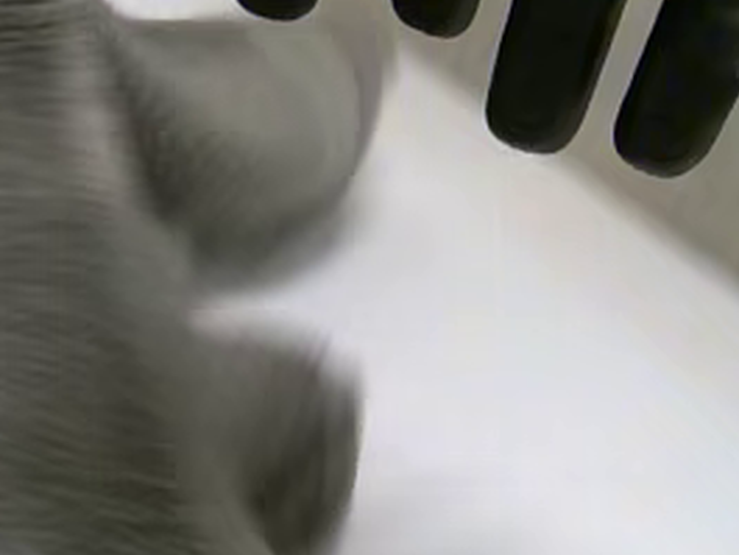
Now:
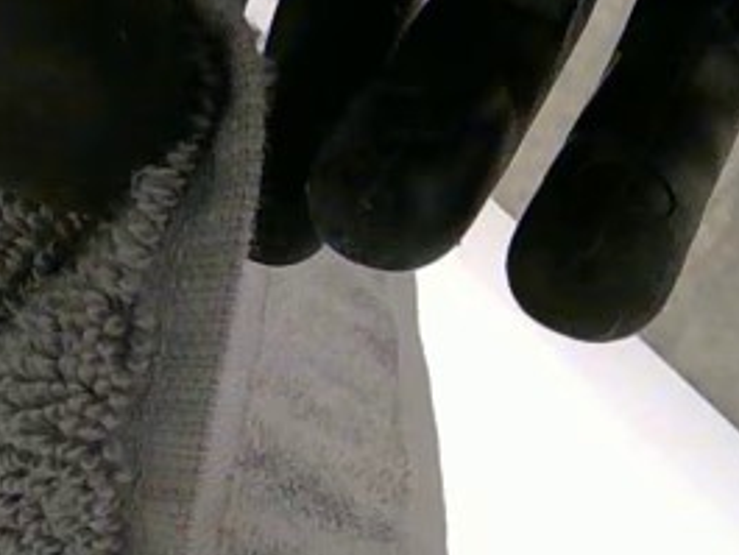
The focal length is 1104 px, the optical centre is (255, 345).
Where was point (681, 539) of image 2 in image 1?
out of view
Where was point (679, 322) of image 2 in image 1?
out of view
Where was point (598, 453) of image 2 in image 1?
out of view
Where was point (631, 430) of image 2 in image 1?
out of view
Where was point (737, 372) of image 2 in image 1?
out of view
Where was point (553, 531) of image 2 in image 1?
out of view
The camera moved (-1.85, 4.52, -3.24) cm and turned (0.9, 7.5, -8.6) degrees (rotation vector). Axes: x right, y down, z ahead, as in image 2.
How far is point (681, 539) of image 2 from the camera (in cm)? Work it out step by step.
Same point in image 1: out of view, so can't triangulate
Estimated depth ≈ 46.6 cm
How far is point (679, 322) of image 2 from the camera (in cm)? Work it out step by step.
Same point in image 1: out of view, so can't triangulate
Estimated depth ≈ 66.7 cm
